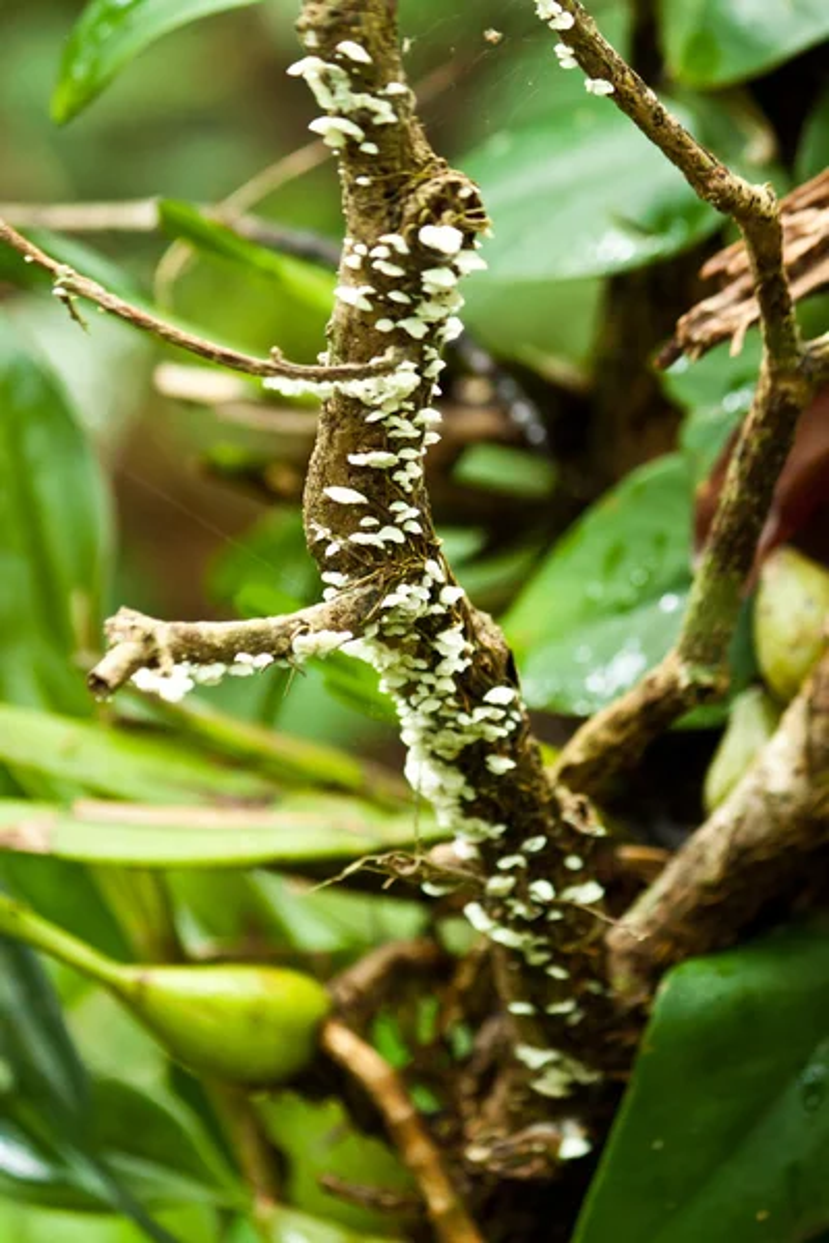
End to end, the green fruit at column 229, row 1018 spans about 46 mm.
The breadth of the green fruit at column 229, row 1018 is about 25 mm.
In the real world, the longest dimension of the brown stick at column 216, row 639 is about 42 mm.
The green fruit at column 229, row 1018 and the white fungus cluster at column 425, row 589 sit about 142 mm from each other.
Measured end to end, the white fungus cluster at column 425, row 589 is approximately 188 mm.
